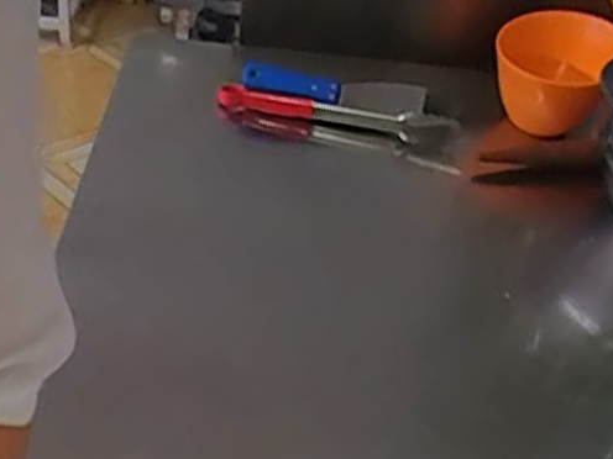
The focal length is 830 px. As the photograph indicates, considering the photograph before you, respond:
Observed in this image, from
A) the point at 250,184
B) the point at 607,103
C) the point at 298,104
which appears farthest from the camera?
the point at 250,184

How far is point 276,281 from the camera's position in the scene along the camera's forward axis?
4.277ft

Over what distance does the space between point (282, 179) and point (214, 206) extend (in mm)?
159

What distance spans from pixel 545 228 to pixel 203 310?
660 mm

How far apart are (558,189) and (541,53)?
17.5 cm

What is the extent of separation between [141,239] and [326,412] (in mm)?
427

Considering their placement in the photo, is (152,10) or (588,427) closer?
(588,427)

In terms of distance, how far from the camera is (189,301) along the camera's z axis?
1.417 m

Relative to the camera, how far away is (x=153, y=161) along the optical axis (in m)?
1.390

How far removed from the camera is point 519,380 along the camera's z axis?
101.1 centimetres

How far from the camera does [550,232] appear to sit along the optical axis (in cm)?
95.1

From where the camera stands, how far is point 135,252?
4.675 ft

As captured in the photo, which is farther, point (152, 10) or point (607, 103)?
point (152, 10)

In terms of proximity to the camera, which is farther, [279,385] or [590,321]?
[279,385]

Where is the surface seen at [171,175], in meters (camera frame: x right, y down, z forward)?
(-0.228, -0.091, 1.388)

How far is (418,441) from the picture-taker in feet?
3.803

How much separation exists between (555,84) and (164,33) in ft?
2.172

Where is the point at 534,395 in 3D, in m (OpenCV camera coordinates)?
(0.274, 0.200, 0.996)

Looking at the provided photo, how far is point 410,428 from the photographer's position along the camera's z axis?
115.7 centimetres

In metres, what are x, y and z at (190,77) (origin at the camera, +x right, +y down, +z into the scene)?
(-0.188, -0.248, 1.341)

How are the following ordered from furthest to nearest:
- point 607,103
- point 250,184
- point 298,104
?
point 250,184
point 298,104
point 607,103

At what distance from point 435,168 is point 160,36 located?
59.0 centimetres

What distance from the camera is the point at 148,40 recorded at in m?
1.354
